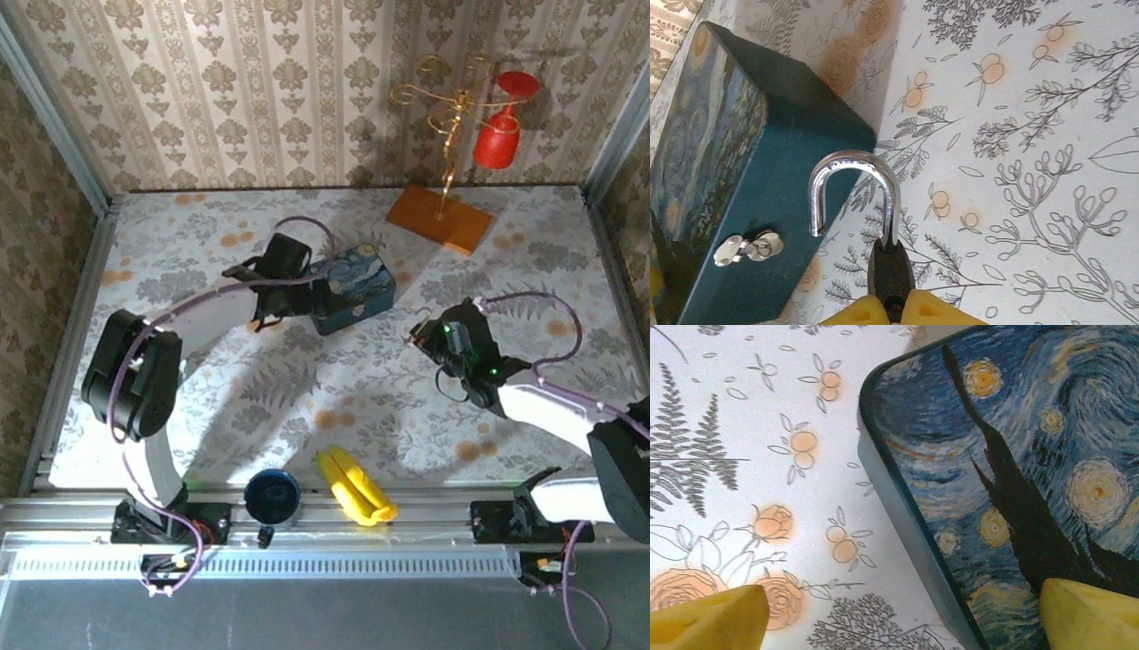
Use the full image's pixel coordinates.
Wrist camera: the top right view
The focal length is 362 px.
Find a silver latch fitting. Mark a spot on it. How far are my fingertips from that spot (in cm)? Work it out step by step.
Where the fingertips would meet: pixel (893, 317), depth ~ 9.3 cm
Silver latch fitting: pixel (748, 248), depth ~ 19.5 cm
Forward = object depth - fingertip depth = 19.5 - 9.3 = 10.2 cm
Right of the fingertips ~ -7.8 cm
Down from the fingertips ~ 0.1 cm
Straight-line distance = sqrt(forward**2 + right**2 + down**2) = sqrt(10.2**2 + (-7.8)**2 + 0.1**2) = 12.8 cm
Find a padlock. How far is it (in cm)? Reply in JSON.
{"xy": [889, 273], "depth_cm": 9.7}
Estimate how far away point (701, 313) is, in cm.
21.0
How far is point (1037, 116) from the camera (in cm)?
15.4
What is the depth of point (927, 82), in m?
0.20
